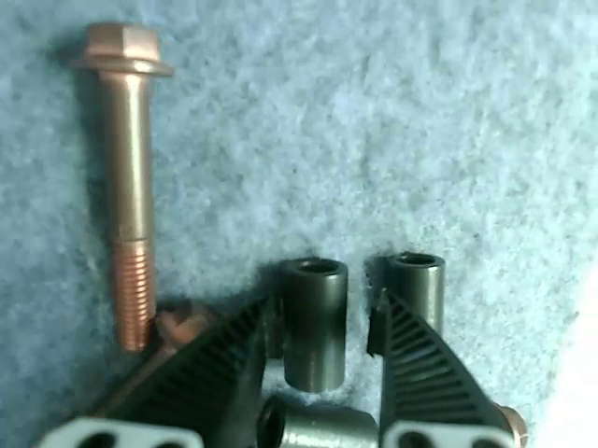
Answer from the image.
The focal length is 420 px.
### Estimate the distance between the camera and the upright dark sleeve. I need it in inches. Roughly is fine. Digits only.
4

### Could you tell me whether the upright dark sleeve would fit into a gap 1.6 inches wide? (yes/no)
Yes

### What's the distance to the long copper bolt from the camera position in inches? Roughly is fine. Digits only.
4

